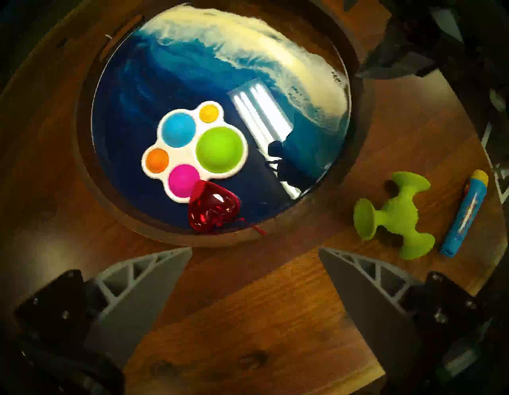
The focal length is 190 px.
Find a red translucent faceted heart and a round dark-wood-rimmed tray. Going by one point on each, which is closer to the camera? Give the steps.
Red translucent faceted heart: at (212, 207), depth ≈ 22.6 cm
Round dark-wood-rimmed tray: at (127, 180), depth ≈ 25.5 cm
Compare the depths: 22.6 < 25.5
Closer to the camera: red translucent faceted heart
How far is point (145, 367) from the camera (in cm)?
25.0
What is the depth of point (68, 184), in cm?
27.3
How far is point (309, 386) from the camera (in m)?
0.24
